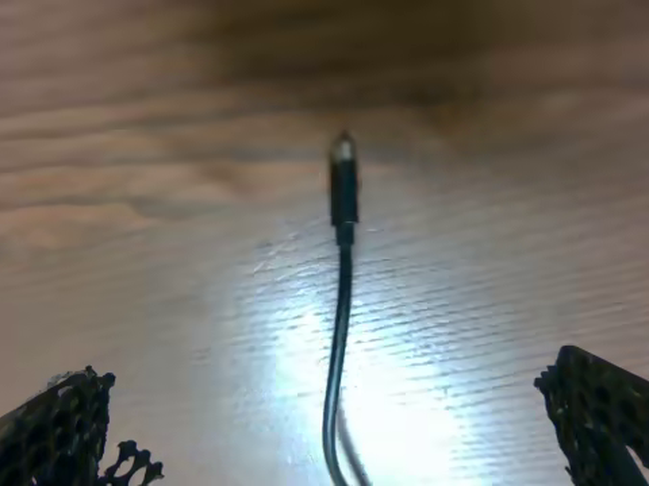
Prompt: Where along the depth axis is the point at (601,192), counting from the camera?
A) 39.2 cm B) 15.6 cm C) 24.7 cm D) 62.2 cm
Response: B) 15.6 cm

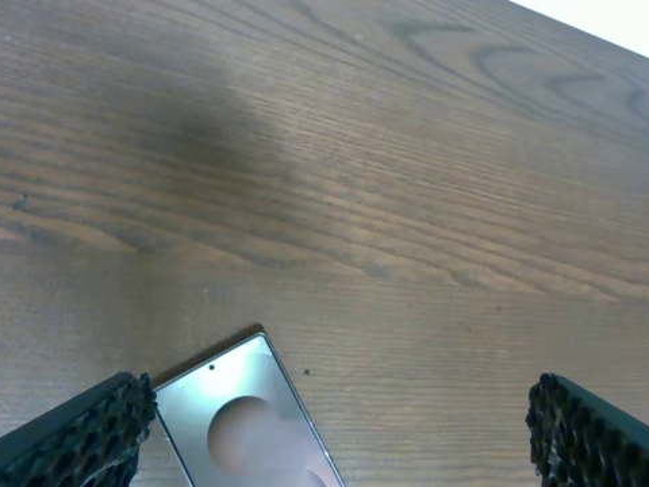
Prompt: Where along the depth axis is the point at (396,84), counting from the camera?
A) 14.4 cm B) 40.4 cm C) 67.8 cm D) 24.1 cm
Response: B) 40.4 cm

